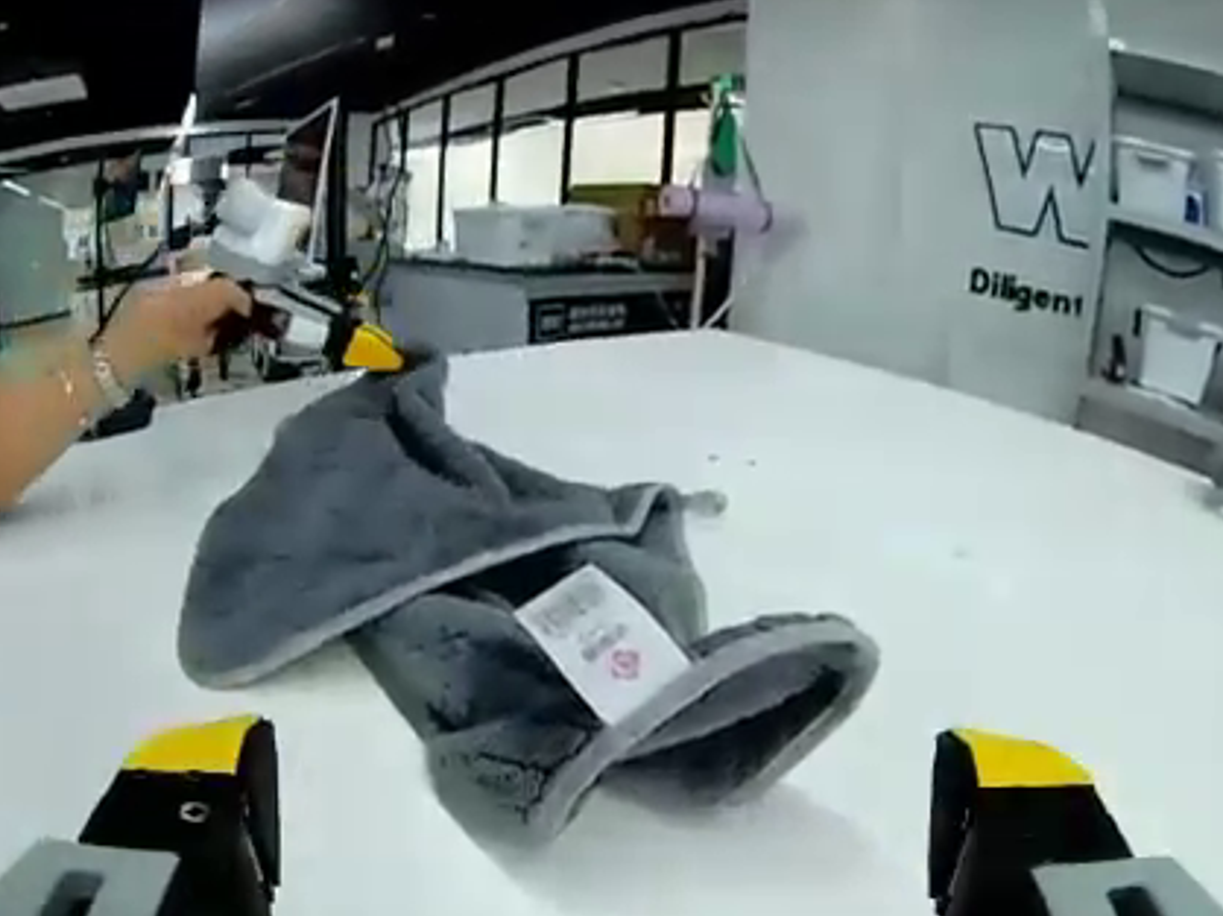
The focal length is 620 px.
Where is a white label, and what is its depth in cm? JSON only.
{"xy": [586, 621], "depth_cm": 15.9}
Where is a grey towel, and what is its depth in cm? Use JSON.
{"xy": [390, 534], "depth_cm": 29.2}
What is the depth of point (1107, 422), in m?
1.795
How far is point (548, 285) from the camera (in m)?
2.338
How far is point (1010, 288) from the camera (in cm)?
207.0
